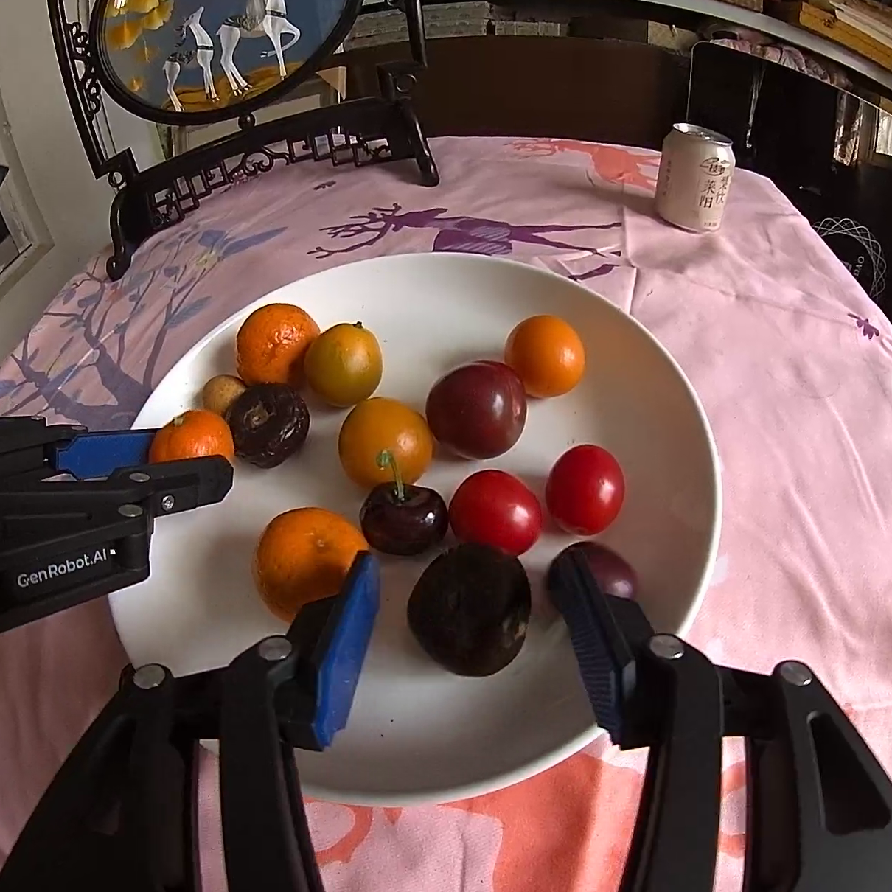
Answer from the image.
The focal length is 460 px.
Input: If you swept your gaze across the photo from one side edge to the other, which edge, right or left, should you start from to reach the mandarin seen at <192, 438> as late as possible?
[a] left [b] right
Output: [b]
Input: Would shifting the mandarin seen at <192, 438> a little to the right in the picture bring it closer to the dark wrinkled fruit seen at <469, 607> there?
[a] yes [b] no
Output: [a]
